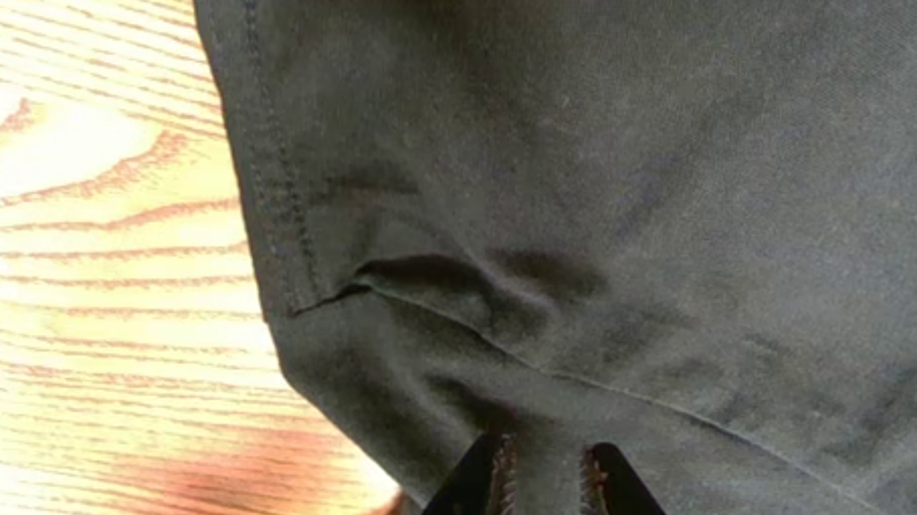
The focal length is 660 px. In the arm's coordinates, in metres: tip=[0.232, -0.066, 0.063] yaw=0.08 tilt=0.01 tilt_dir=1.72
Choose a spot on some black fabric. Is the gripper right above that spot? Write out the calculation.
Black fabric: at (714, 144)
Where the gripper would land: (548, 246)
Gap right in the picture ≈ 0.037 m
Gap up in the picture ≈ 0.027 m
Picture right, in the arm's axes = (cos(yaw), sin(yaw)) = (cos(0.08), sin(0.08)) = (0.997, 0.080)
Picture up, in the arm's axes = (-sin(yaw), cos(yaw)) = (-0.080, 0.997)
Move = gap right × picture right + gap up × picture up = 0.037 × (0.997, 0.080) + 0.027 × (-0.080, 0.997) = (0.035, 0.030) m
New position = tip + move = (0.232, -0.066) + (0.035, 0.030) = (0.267, -0.036) m
Length of the move = √(0.035² + 0.030²) = 0.046 m
Lined up (within 0.02 m)? 0.046 ≥ 0.02, so no
